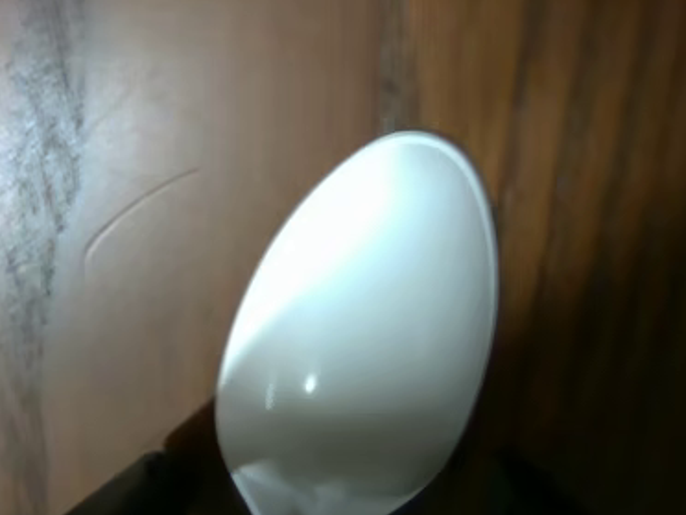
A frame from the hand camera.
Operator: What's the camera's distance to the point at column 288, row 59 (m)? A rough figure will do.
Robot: 0.08
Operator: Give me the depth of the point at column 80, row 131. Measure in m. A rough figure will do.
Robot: 0.08
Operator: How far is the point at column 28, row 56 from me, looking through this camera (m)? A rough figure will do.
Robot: 0.08
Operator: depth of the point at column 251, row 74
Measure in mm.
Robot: 78
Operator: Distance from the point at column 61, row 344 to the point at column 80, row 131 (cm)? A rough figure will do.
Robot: 3
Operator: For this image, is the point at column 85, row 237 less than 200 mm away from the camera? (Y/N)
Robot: Y
